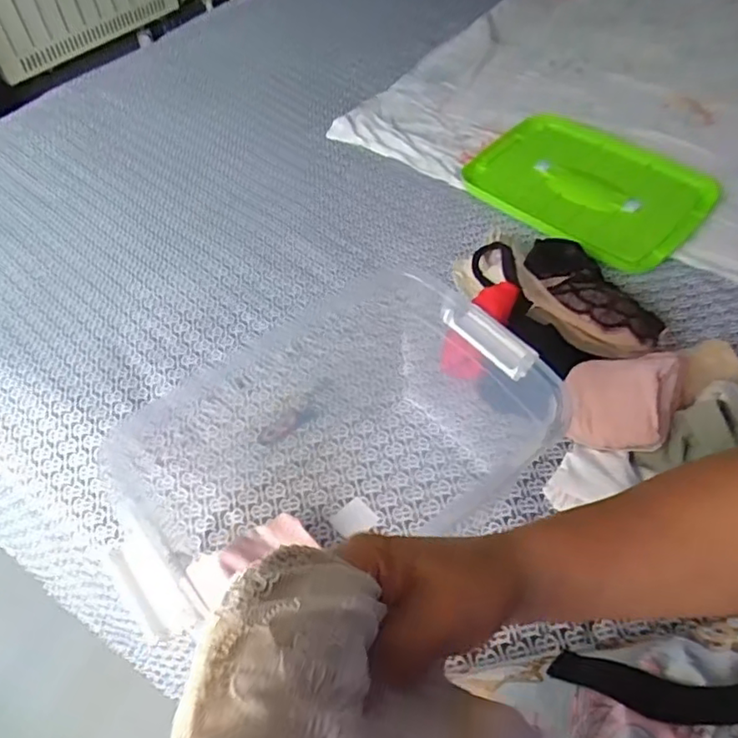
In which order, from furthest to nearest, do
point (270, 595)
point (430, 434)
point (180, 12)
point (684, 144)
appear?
point (180, 12) > point (684, 144) > point (430, 434) > point (270, 595)

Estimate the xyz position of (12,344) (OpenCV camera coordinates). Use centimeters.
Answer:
(-45.9, -3.2, 79.3)

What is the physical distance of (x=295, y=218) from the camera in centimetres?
92.8

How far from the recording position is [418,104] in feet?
3.663

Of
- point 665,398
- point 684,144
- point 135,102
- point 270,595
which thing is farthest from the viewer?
point 135,102

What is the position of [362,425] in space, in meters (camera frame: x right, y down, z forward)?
(-0.007, 0.064, 0.692)

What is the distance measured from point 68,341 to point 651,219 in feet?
2.730

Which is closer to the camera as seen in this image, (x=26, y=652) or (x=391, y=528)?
(x=391, y=528)

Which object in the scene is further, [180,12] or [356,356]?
[180,12]

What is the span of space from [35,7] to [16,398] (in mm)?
1723

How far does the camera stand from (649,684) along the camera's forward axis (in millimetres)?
409

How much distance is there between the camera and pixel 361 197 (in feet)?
3.145

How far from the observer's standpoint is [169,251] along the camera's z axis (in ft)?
2.906

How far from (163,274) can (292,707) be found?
2.516 ft

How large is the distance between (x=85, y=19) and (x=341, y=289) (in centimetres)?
179.6

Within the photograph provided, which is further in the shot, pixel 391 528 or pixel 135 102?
pixel 135 102

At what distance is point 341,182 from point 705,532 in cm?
80.5

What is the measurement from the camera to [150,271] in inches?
33.62

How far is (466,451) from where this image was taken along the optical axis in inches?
26.24

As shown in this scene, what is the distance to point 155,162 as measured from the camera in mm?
1051

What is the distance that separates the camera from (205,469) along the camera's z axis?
0.662 meters

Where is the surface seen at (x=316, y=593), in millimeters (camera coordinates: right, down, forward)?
(-17, 74, 202)

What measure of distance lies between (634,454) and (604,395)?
6.8 cm
